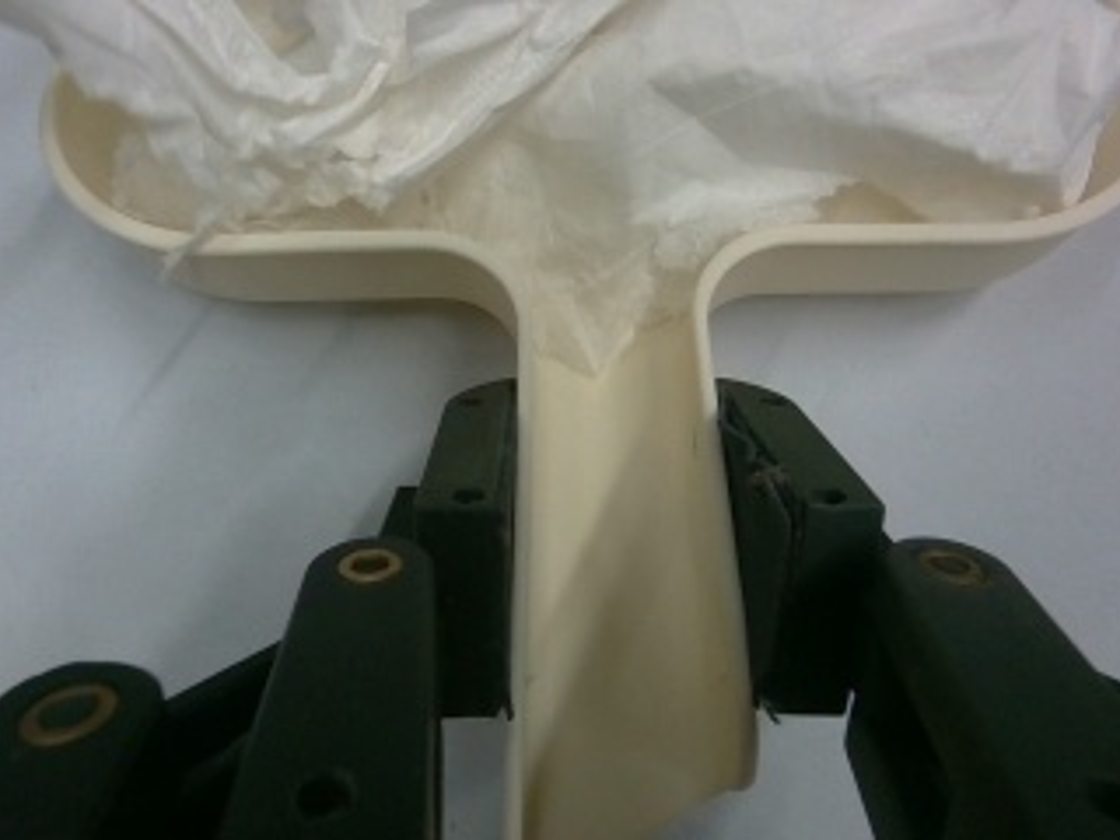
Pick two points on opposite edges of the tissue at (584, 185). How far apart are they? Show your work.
Physical span ~ 13.8 cm
Edge pixels: (117, 185), (1083, 185)
Span in pixels = 1083 - 117 = 966 px
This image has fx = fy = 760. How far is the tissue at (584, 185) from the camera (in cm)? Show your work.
Distance = focal length * physical span / span in pixels = 760 * 13.8 / 966 = 10.9 cm
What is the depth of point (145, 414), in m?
0.13
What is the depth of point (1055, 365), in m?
0.13
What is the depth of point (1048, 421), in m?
0.13
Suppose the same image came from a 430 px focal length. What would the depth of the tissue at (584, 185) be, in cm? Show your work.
Distance = focal length * physical span / span in pixels = 430 * 13.8 / 966 = 6.1 cm
